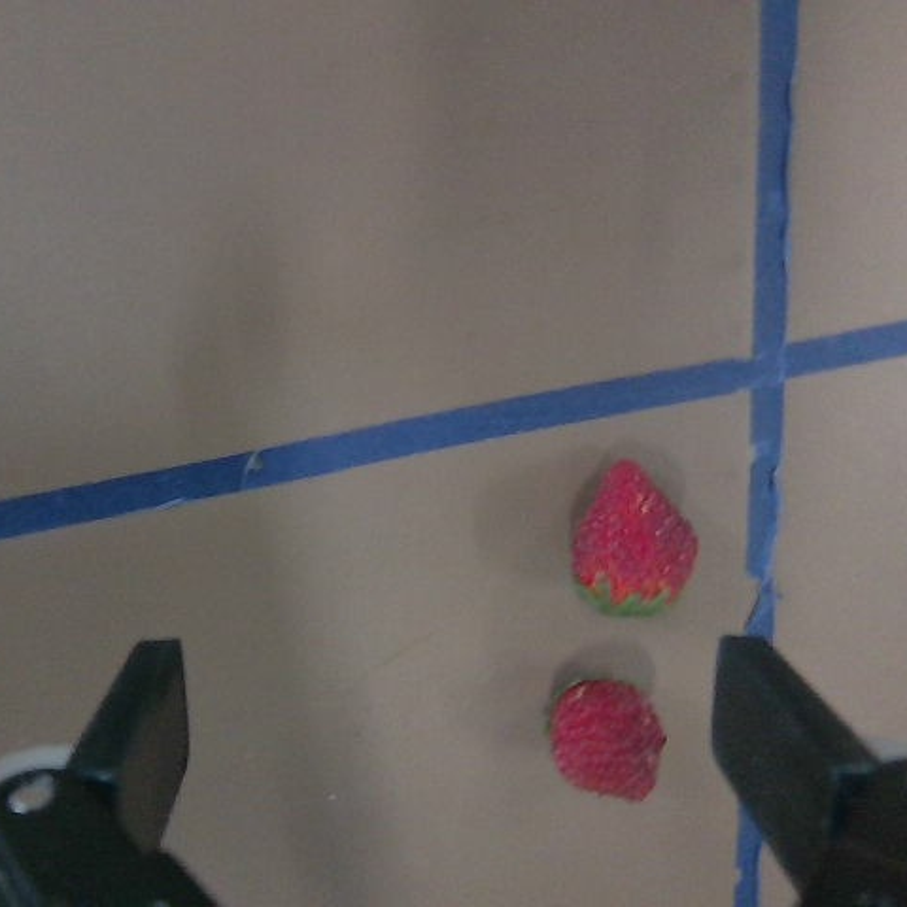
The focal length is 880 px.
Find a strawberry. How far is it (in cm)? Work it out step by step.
Position in the image: (635, 547)
Opposite edges: (602, 611), (662, 495)
Apparent size = sqrt((662 - 602)^2 + (611 - 495)^2) = 131 px
Physical size: about 3.3 cm
Depth = focal length * physical size / apparent size = 880 * 3.3 / 131 = 22.2 cm
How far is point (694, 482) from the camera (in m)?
0.243
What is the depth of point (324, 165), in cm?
20.0
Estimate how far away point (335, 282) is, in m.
0.208
